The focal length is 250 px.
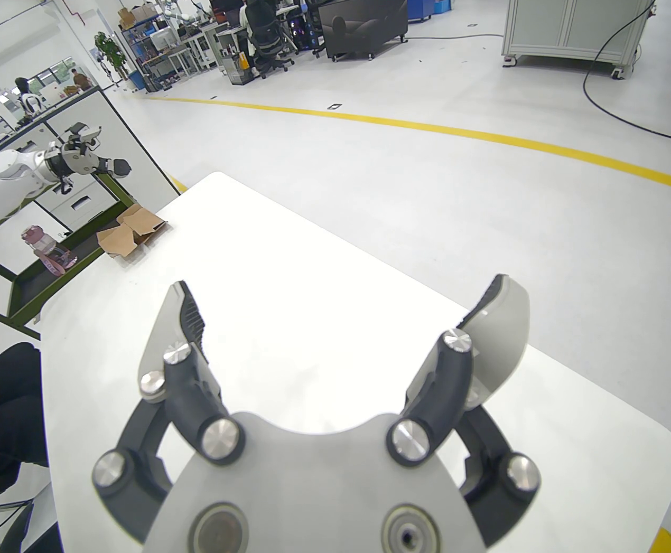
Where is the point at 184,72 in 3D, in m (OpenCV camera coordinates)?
(-2.373, -3.197, 3.533)

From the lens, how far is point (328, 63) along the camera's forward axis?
2770 mm

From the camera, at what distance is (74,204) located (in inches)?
45.60

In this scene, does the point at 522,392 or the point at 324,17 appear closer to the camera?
the point at 522,392

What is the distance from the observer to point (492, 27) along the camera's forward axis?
2586 millimetres

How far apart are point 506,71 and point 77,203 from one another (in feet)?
10.553

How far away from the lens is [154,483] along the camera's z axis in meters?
0.064

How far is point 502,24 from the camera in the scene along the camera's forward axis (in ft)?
8.532

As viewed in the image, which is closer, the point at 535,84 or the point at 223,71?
the point at 535,84

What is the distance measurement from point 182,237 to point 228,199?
14.0 cm

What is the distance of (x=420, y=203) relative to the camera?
129.1cm

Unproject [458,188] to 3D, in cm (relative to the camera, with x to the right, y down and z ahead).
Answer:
(65.0, -47.0, 129.9)

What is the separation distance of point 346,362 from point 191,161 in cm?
230.7

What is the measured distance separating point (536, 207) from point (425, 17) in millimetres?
3870

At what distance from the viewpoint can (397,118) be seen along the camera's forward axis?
179.4cm

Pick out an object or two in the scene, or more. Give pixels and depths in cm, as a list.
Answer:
- carton [130, 235]: 55.9 cm

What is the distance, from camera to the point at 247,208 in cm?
56.5

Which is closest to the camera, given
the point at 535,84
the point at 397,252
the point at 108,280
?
the point at 108,280
